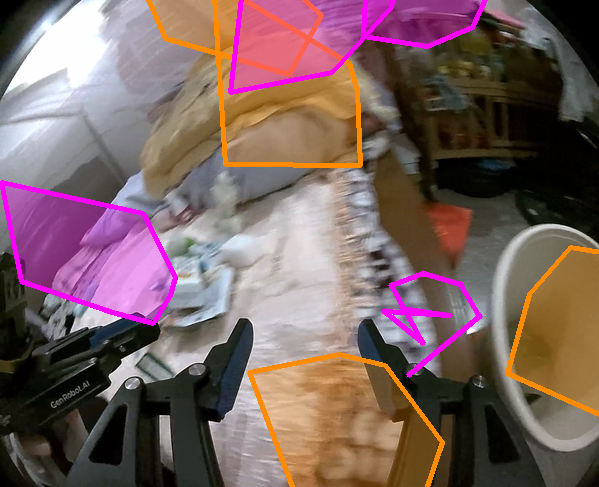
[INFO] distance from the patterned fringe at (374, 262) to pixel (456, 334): 11.1 cm.
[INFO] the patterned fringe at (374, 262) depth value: 23.1 cm.
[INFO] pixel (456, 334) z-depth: 15.8 cm.
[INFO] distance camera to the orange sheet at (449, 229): 64.7 cm.
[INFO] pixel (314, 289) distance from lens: 24.3 cm.
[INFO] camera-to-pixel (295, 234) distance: 32.3 cm.
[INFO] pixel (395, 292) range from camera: 19.2 cm.
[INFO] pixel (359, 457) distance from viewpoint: 11.8 cm.
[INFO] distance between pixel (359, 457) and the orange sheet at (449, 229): 74.2 cm.
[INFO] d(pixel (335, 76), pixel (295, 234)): 29.1 cm.
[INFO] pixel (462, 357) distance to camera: 14.4 cm.
